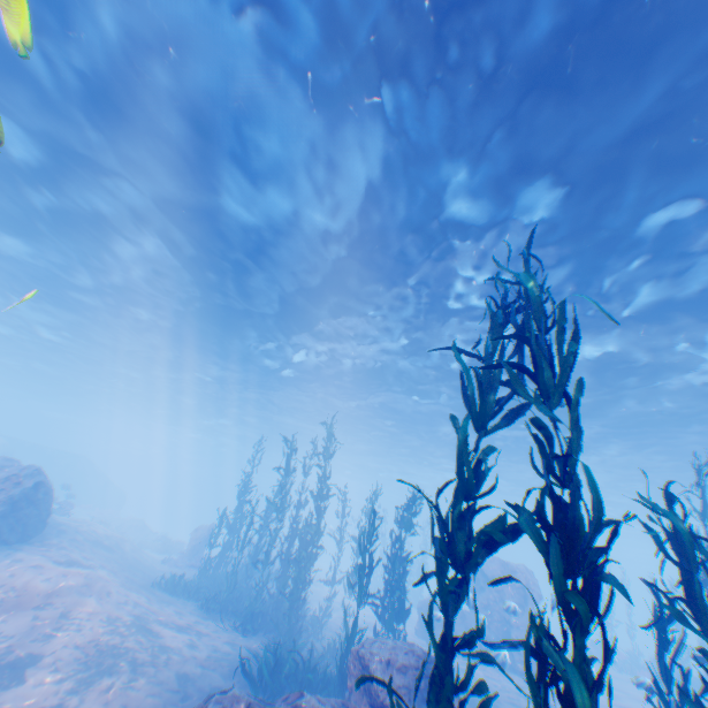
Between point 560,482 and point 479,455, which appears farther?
point 479,455

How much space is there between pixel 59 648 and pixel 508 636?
17971mm

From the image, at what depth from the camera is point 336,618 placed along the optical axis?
18.3 meters

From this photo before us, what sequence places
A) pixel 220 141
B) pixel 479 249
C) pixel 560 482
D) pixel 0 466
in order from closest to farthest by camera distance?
pixel 560 482 < pixel 220 141 < pixel 479 249 < pixel 0 466

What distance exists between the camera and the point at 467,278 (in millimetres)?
13366

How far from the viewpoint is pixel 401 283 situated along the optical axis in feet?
47.4

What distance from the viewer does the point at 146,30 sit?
28.1 ft

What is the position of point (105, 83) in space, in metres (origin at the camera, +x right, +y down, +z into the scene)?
(-6.61, -7.21, 9.92)

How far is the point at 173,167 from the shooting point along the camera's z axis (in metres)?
11.9

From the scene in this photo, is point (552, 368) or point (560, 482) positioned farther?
point (552, 368)

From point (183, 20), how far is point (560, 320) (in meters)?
10.1

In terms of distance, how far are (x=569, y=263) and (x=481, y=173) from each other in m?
4.46

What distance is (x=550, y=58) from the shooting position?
290 inches

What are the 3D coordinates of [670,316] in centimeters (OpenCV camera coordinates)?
(1117, -134, 1282)

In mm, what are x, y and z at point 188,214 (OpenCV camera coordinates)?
(-6088, -5125, 13655)

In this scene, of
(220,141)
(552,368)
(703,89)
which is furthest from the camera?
(220,141)

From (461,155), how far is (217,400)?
31.2 m

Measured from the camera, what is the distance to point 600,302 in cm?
1298

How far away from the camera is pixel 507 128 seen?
342 inches

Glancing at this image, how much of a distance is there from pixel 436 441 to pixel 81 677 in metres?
26.9

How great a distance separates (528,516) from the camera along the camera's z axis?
3741 millimetres

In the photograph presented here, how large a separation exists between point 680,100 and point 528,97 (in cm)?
297

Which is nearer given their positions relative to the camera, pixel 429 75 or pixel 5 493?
pixel 429 75
